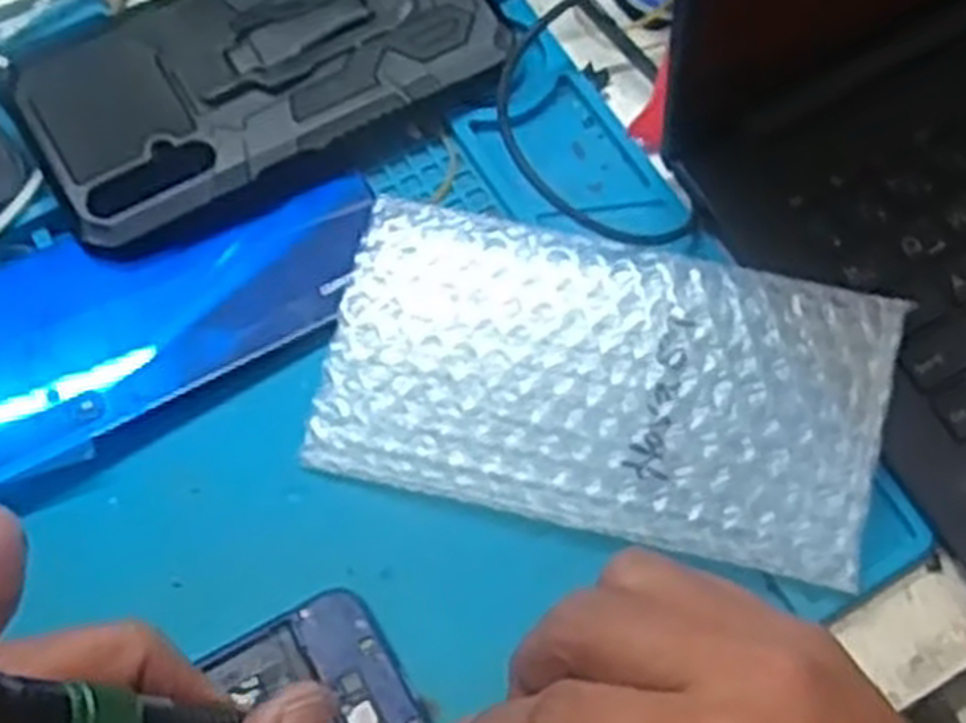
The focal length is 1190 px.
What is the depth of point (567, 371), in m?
0.352
